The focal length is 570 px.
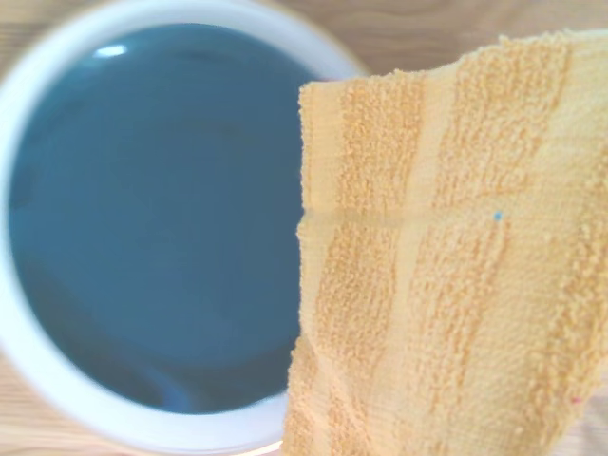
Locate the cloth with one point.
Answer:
[446, 256]

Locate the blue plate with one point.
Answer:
(151,210)

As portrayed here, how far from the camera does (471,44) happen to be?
12.42 inches
